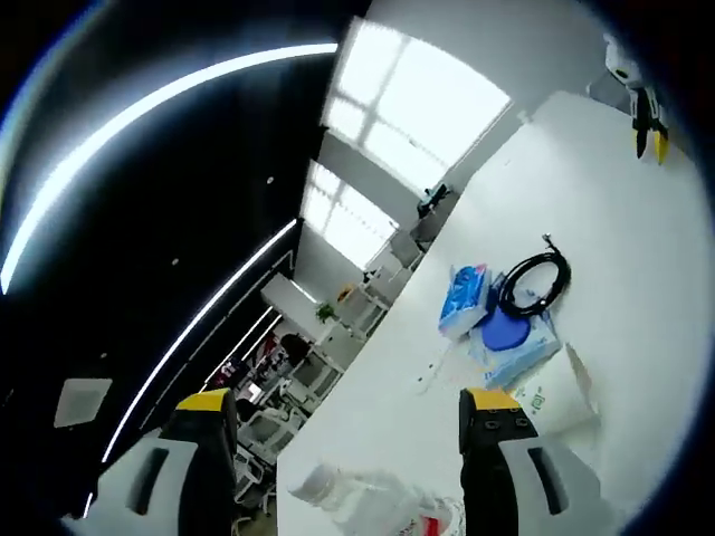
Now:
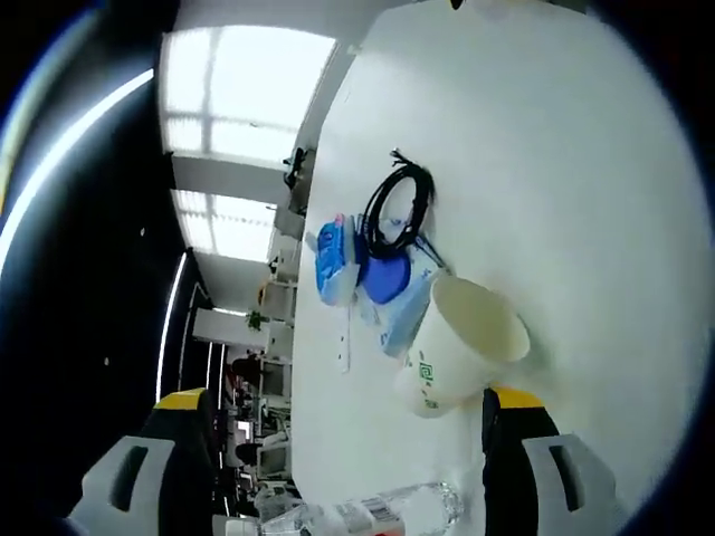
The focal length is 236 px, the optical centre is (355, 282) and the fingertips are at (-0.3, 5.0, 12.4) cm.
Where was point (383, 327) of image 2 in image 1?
[490, 368]
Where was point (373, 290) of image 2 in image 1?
[489, 337]
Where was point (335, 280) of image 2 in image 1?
[460, 315]
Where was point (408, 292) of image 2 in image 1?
[520, 349]
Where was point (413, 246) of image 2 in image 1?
[539, 317]
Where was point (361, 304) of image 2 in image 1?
[472, 343]
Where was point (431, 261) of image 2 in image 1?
[550, 334]
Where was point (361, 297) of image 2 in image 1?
[474, 338]
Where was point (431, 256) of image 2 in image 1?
[551, 330]
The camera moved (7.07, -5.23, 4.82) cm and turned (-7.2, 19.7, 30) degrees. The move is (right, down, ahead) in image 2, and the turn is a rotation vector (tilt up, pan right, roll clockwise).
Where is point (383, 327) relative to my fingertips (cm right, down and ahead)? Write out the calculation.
Match in image 1: (490, 368)
Lens distortion: large, but it has little effect on this depth
Without the rotation = (490, 368) rotated by (7.2, -19.7, -30) degrees = (412, 280)
Parallax in y = 280 - 327 = -47 px
Pixels from centre = 280 - 282 = -2 px
Depth = (focal length * move down - pixels from centre * move ahead) / parallax = (236 * (-5.23) - (-2) * 4.82) / (-47) = (-1234.28 - (-9.64)) / (-47) = -1224.64 / (-47) = 26.1 cm
Right of the camera ~ 3.2 cm
Down from the camera ~ 5.1 cm
Offset = (right, down, depth) - fingertips = (3.2, 5.1, 26.1) - (-0.3, 5.0, 12.4) = (3.5, 0.1, 13.7) cm
Between the fingers? no
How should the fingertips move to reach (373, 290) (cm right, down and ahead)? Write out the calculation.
Match in image 1: (489, 337)
Lens distortion: too large to triangulate
Depth by eye ~ 31.0 cm
Right of the camera = (x - centre x) * depth / focal length = (373 - 355) * 31.0 / 236 = 2.4 cm
Down from the camera = (y - centre y) * depth / focal length = (290 - 282) * 31.0 / 236 = 1.1 cm
Offset = (right, down, depth) - fingertips = (2.4, 1.1, 31.0) - (-0.3, 5.0, 12.4) = (2.7, -3.9, 18.6) cm
Between the fingers? no
